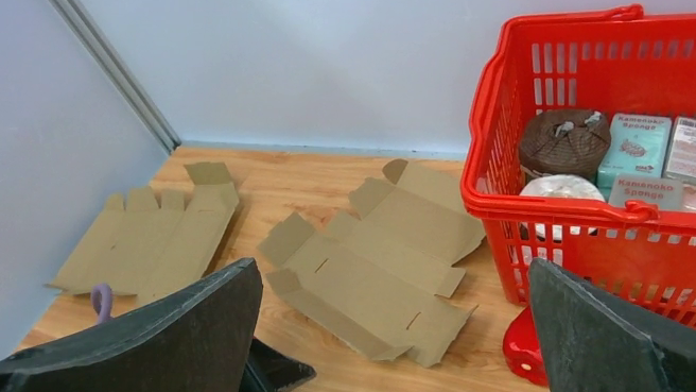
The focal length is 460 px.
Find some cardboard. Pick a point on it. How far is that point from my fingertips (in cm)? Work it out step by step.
Where the fingertips would meet: pixel (376, 272), depth ≈ 14.9 cm
Cardboard: pixel (146, 245), depth ≈ 79.3 cm
Forward = object depth − fingertip depth = 79.3 − 14.9 = 64.4 cm
Right of the fingertips ≈ -42.7 cm
Down from the fingertips ≈ 3.2 cm
Straight-line distance = √(forward² + right² + down²) = √(64.4² + (-42.7)² + 3.2²) = 77.3 cm
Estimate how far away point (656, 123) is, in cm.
58.0
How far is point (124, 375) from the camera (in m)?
0.077
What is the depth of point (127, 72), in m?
0.889
